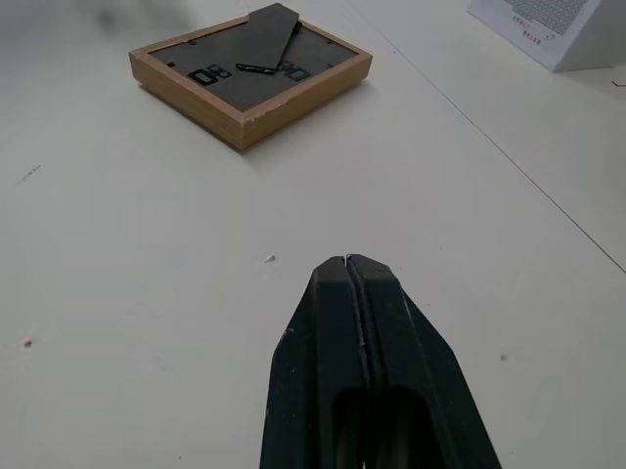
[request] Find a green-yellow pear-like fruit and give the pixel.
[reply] not in the image
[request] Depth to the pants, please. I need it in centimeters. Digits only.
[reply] not found
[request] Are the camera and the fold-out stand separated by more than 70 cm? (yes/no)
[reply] no
